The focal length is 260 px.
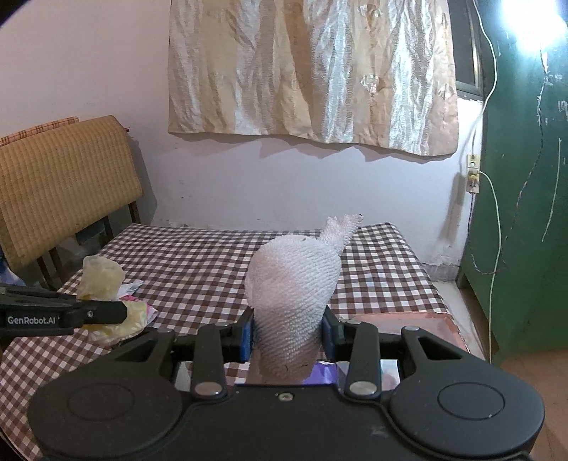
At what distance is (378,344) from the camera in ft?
0.253

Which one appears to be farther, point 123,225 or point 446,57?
point 123,225

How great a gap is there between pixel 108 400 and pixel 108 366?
0.053 ft

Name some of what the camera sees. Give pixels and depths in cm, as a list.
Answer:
- white towel [292,283]: 11.4 cm

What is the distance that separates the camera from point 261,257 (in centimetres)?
12.8

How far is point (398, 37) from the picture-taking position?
740 mm

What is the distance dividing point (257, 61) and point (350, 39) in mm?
402

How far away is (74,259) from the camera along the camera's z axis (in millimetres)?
1298

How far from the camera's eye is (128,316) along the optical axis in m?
0.183

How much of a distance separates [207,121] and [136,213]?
0.617 metres

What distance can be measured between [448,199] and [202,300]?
1.105 m

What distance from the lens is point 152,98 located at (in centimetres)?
104.6

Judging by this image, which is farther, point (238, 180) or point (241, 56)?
point (238, 180)

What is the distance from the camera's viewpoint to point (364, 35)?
77.1 cm

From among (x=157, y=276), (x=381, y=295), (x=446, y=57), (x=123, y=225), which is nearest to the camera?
(x=381, y=295)

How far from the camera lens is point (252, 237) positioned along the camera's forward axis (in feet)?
2.342

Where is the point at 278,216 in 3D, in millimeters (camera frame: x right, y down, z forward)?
(-39, -151, 1235)

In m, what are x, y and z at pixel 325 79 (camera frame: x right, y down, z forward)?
(0.147, -0.654, 0.867)
